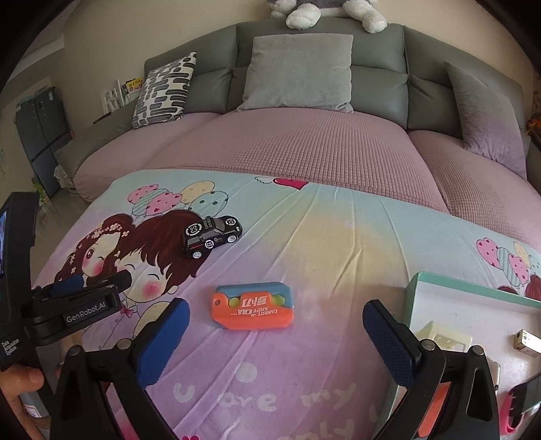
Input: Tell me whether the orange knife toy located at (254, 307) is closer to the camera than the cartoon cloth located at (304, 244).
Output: Yes.
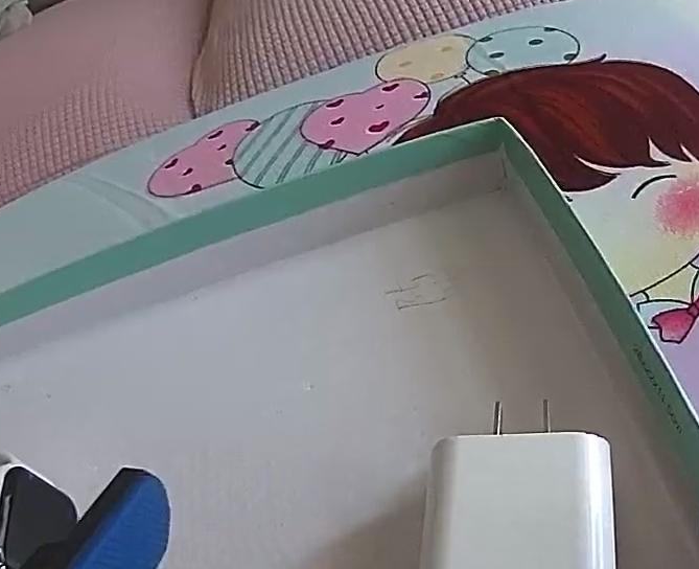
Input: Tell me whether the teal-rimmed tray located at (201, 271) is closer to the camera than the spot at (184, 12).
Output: Yes.
